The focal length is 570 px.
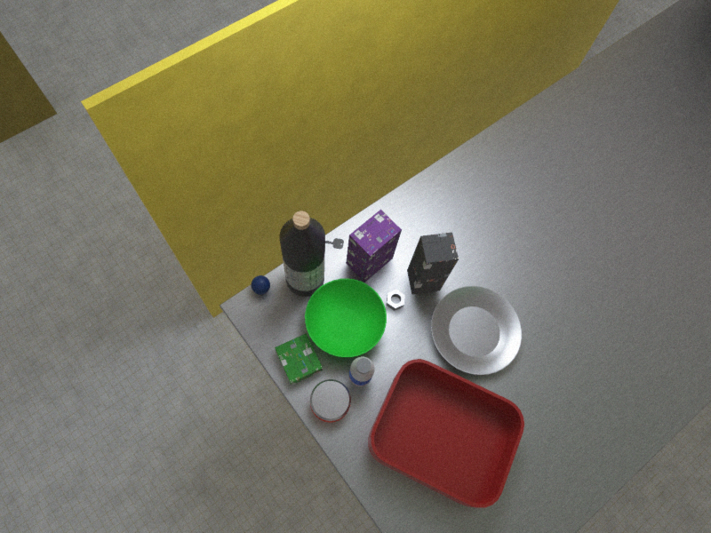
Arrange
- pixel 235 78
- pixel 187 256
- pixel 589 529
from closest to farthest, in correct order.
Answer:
pixel 235 78 < pixel 187 256 < pixel 589 529

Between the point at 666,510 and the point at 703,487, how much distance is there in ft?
0.535

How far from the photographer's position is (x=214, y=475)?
6.117 feet

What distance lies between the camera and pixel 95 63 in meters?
2.435

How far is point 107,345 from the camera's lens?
2000 millimetres

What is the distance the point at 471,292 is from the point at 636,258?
0.430 metres

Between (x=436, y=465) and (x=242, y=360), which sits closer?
(x=436, y=465)

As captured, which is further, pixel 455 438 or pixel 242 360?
pixel 242 360

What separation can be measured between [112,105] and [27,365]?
1372 millimetres

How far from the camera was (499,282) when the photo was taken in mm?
1335

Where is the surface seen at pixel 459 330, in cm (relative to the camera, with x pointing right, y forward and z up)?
(23.5, 128.2, -14.5)

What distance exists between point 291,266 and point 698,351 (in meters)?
0.945

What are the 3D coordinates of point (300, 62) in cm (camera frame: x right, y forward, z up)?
(-11.5, 120.1, 43.0)

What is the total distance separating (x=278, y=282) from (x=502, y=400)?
21.64 inches

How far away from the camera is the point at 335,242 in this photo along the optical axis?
1344 millimetres

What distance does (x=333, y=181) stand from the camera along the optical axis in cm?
178.8

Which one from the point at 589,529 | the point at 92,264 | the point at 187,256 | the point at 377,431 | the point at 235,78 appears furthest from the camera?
the point at 92,264

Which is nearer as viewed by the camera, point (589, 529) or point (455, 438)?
point (455, 438)

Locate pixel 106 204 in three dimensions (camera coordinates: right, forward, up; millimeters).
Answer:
(-960, 2197, 238)

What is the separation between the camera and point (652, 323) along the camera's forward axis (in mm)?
1320

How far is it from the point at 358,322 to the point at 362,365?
15.3cm

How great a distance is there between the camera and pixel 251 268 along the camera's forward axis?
6.308 feet

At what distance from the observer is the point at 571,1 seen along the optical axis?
1.861 m
